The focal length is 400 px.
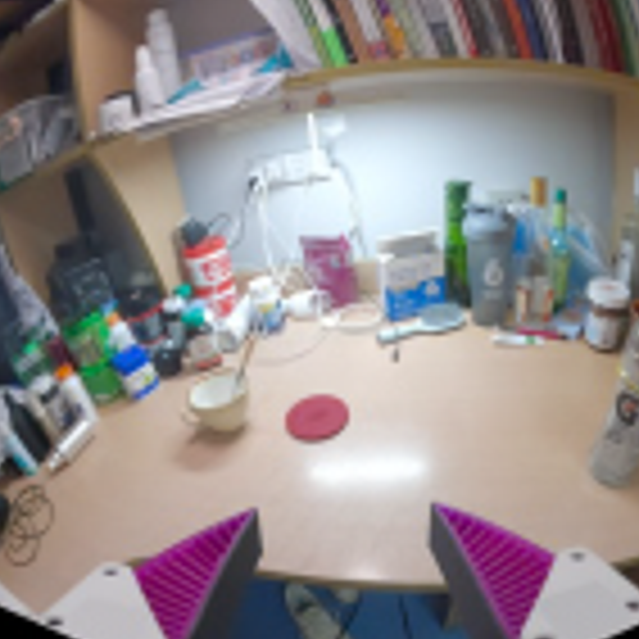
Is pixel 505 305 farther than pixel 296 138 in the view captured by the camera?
No

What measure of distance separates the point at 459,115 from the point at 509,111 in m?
0.12

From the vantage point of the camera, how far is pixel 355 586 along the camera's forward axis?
1.126 feet

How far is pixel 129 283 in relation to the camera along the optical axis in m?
0.91

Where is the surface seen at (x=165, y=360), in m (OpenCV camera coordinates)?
(-0.300, 0.074, 0.727)

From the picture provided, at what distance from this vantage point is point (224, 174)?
3.146 feet

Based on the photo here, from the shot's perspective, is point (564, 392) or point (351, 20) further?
point (564, 392)

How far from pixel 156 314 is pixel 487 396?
0.66 m

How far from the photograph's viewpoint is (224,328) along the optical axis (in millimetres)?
777

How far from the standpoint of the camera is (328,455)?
0.50m

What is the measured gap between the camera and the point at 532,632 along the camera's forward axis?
5.4 centimetres

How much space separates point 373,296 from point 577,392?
0.50m

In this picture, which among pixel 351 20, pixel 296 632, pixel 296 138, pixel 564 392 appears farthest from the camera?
pixel 296 632

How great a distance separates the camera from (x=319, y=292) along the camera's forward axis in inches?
33.35

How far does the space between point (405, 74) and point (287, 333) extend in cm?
54.2

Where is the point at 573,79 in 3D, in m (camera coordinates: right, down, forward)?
(0.377, -0.385, 0.423)

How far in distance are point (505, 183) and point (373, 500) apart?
0.78 metres

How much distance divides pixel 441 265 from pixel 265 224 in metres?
0.49

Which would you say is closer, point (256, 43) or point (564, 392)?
point (564, 392)

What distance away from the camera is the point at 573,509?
34.2 cm

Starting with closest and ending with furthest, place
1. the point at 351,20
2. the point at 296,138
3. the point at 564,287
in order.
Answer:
1. the point at 351,20
2. the point at 564,287
3. the point at 296,138

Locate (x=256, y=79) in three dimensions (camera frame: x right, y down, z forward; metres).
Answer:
(-0.092, -0.338, 0.475)

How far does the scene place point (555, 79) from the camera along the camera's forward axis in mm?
481
